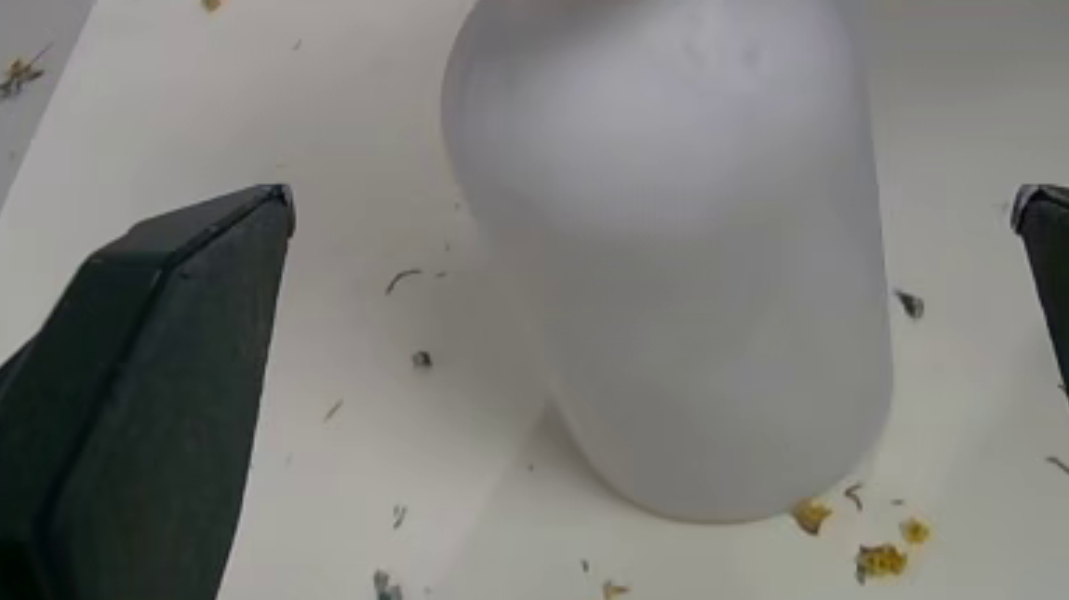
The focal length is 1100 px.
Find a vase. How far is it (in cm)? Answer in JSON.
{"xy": [660, 138], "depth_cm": 16.5}
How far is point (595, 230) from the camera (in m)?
0.174
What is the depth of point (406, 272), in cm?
30.6
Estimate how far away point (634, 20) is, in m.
0.162
